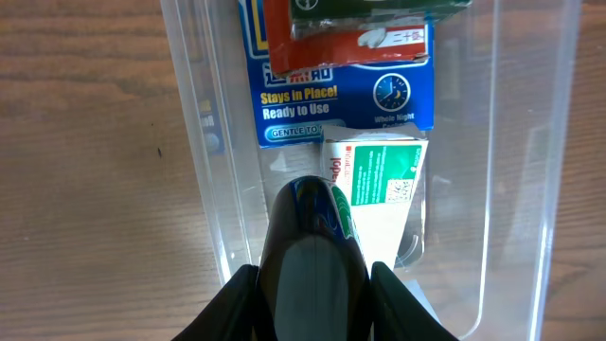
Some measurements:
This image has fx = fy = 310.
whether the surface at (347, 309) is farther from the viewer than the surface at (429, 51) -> Nope.
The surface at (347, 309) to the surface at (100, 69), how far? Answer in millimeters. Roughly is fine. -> 204
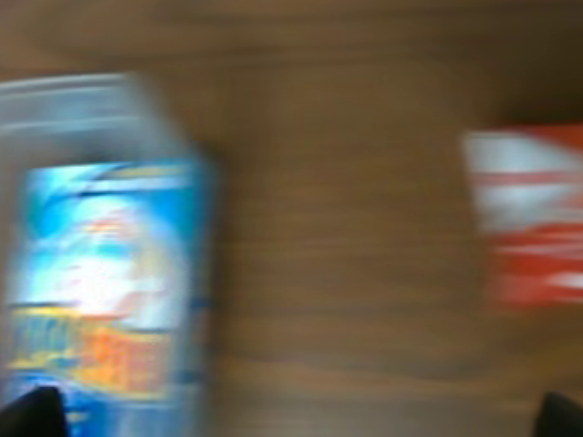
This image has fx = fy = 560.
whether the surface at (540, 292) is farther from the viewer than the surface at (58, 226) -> Nope.
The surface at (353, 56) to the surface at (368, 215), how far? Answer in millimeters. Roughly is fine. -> 95
